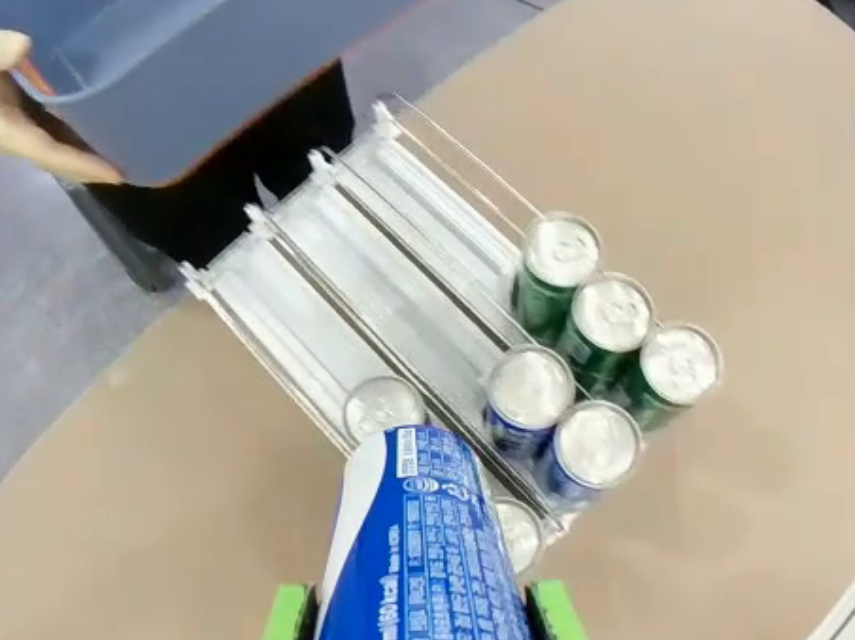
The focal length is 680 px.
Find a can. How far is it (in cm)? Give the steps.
Pixel: (529, 387)
Endpoints: (489, 378), (556, 420)
Size in pixels = sqrt((556 - 489)**2 + (420 - 378)**2) = 79 px
Physical size ~ 4.7 cm
Depth = focal length * physical size / size in pixels = 680 * 4.7 / 79 = 40.5 cm
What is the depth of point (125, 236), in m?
1.356
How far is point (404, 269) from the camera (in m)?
0.571
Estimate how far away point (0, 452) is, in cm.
152.2
